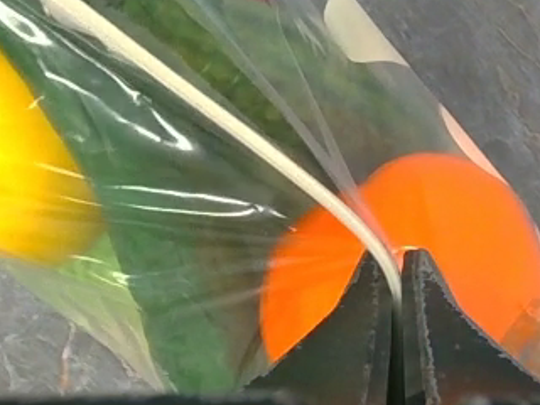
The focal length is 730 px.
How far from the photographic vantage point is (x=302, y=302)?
15.7cm

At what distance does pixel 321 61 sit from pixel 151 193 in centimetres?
4.8

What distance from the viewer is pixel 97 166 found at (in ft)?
0.51

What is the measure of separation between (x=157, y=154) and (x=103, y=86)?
17 mm

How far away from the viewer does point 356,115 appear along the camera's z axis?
161 millimetres

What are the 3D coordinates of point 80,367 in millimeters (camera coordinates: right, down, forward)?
(-78, 69, 330)

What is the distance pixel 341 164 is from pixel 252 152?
1.8 centimetres

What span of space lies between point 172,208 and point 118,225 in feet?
0.04

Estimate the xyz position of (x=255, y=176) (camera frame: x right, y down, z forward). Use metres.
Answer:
(-0.002, -0.005, 0.152)

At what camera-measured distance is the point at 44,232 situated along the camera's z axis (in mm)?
166

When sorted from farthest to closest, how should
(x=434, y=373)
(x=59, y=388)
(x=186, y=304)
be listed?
1. (x=59, y=388)
2. (x=186, y=304)
3. (x=434, y=373)

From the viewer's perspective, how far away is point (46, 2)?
5.57 inches

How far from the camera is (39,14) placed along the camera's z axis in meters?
0.14

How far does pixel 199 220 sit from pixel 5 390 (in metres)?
0.21

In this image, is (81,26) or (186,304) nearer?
(81,26)

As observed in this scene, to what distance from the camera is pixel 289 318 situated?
160 millimetres

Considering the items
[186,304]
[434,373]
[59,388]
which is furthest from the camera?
[59,388]

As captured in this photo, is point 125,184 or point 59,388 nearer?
point 125,184

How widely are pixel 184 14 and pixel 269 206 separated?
0.141 feet

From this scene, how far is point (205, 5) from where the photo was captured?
16.0cm

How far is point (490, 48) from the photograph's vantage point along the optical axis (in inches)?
13.75

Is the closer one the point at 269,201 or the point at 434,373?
the point at 434,373

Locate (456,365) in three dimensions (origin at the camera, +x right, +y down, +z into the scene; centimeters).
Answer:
(2.2, 2.0, 8.6)
